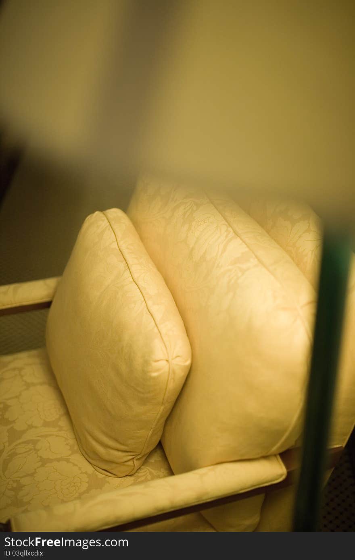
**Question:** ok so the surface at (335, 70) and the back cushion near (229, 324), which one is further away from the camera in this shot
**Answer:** back cushion near (229, 324)

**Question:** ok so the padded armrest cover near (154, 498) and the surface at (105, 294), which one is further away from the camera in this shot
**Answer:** surface at (105, 294)

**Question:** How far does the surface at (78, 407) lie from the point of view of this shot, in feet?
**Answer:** 4.8

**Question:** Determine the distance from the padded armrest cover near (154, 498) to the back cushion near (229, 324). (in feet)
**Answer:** 1.0

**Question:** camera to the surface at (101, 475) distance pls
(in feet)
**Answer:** 4.7

